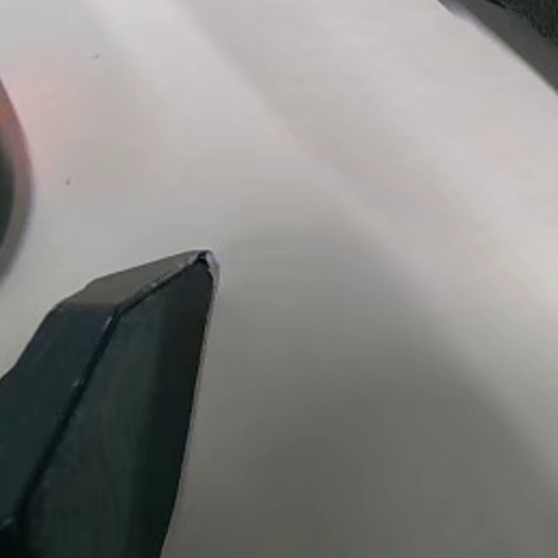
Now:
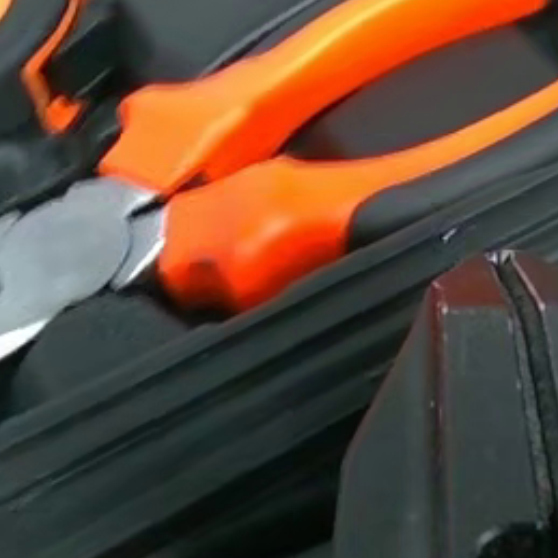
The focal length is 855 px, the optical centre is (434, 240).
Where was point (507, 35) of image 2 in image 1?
out of view
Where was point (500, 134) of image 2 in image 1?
out of view
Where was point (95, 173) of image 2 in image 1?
out of view
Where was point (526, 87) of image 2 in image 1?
out of view
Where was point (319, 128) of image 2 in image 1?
out of view
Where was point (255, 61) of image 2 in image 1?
out of view
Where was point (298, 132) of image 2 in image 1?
out of view
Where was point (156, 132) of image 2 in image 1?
out of view
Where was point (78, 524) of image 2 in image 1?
out of view
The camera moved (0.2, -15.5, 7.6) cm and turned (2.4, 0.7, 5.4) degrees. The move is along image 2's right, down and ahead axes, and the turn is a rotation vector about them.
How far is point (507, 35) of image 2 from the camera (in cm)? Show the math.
In image 1: out of view, so can't triangulate
Depth: about 15.3 cm
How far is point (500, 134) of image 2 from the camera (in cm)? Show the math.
In image 1: out of view, so can't triangulate
Depth: about 12.6 cm
